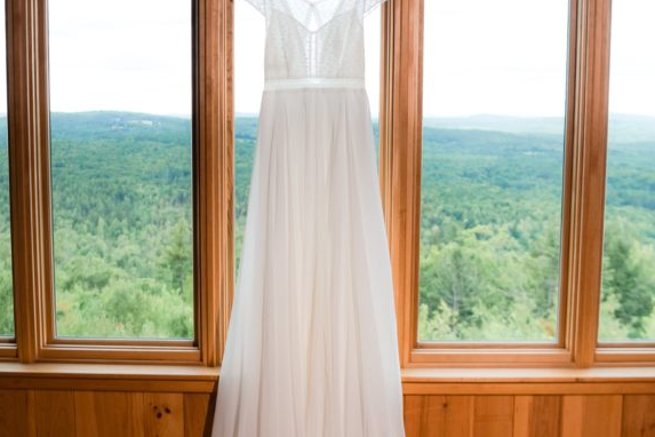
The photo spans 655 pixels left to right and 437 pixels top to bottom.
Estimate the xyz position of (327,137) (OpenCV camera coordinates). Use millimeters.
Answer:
(-1, -237, 1652)

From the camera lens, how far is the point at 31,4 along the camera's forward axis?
5.83ft

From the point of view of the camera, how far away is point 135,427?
1912 millimetres

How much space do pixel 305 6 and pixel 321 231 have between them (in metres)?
0.67

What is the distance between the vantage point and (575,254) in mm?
1946

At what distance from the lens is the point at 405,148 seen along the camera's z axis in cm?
185

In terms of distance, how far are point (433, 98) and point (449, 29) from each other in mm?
233

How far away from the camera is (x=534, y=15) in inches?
73.3

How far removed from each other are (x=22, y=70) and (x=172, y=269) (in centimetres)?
81

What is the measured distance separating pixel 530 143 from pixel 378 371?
90cm

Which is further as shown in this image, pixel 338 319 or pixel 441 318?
pixel 441 318

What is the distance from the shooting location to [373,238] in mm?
1685

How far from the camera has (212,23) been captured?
176 cm

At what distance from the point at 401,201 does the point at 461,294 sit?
0.39m

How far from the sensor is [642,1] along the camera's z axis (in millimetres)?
1883

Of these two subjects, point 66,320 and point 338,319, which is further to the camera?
point 66,320

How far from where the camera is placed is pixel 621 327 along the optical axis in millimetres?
2032

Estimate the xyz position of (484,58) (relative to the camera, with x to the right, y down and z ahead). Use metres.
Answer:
(0.52, -0.53, 1.88)

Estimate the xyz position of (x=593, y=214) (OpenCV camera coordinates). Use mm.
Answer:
(871, -18, 1919)

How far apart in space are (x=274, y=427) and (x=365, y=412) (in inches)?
10.2

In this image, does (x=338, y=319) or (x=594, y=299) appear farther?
(x=594, y=299)
